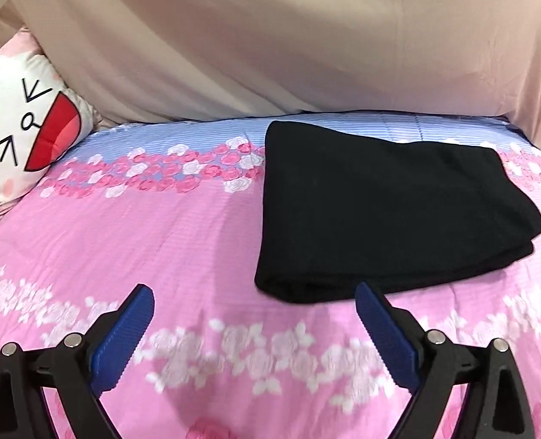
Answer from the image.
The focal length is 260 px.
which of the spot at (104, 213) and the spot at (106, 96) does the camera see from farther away the spot at (106, 96)
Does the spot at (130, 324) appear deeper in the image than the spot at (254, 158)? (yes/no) no
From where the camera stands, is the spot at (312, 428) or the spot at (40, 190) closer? the spot at (312, 428)
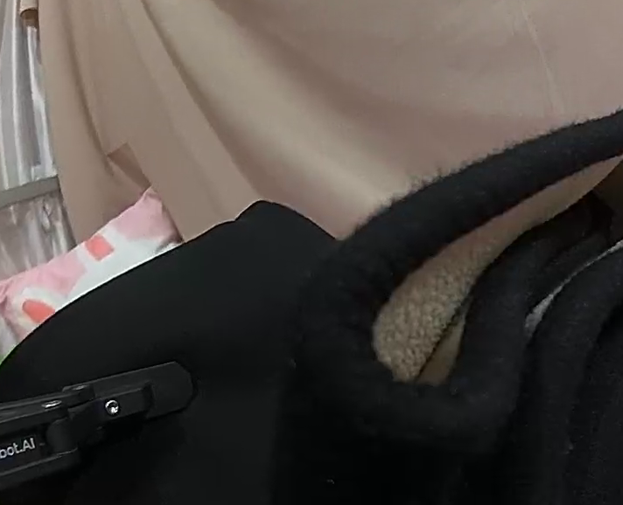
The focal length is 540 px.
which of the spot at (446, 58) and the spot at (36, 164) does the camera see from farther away the spot at (36, 164)
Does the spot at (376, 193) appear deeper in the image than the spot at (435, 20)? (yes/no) yes
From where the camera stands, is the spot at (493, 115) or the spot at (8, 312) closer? the spot at (493, 115)
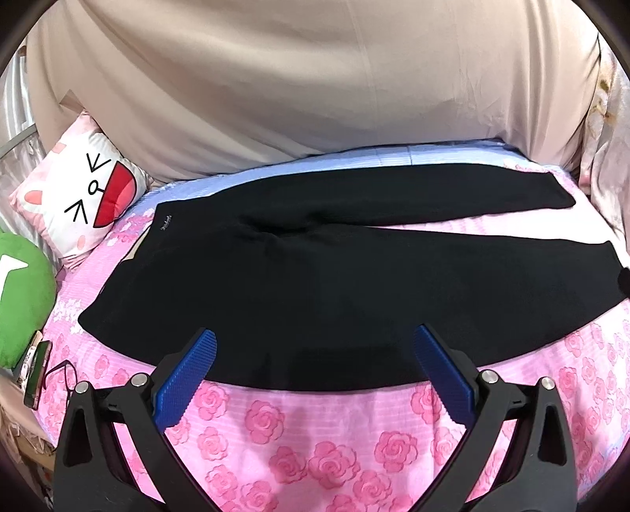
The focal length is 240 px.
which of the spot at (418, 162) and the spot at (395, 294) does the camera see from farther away the spot at (418, 162)
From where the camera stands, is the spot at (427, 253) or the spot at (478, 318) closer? the spot at (478, 318)
